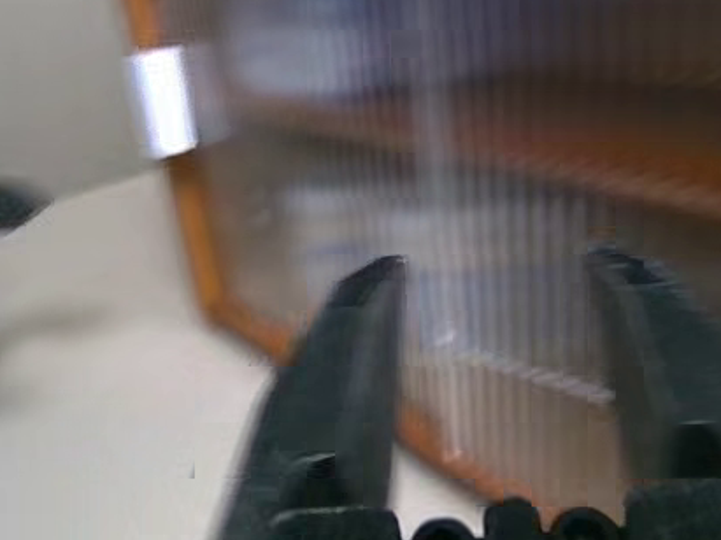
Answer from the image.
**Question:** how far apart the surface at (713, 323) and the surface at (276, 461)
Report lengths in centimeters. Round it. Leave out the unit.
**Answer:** 5

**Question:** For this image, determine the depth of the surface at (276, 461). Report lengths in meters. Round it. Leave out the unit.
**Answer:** 0.07

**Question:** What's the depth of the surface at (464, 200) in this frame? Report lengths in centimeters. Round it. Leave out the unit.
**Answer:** 24

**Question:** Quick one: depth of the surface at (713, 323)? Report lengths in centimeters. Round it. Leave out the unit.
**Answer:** 8

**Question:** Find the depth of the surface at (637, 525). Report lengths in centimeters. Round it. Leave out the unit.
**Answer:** 6

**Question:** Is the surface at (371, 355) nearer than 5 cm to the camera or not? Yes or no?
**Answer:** no

